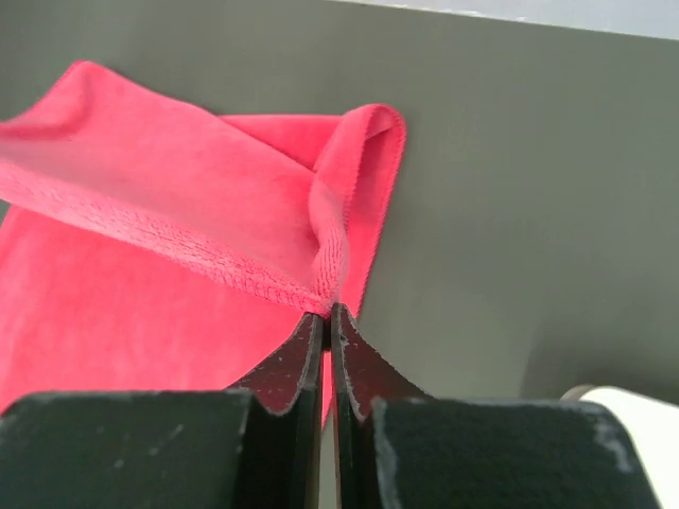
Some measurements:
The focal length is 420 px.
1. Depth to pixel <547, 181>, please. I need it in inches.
10.2 in
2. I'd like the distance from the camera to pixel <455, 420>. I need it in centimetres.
3.2 cm
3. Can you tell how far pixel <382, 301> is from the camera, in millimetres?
270 mm
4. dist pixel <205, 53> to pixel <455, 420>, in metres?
0.355 m
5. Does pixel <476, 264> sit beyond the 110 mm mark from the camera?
yep
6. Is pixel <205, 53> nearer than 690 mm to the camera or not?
yep
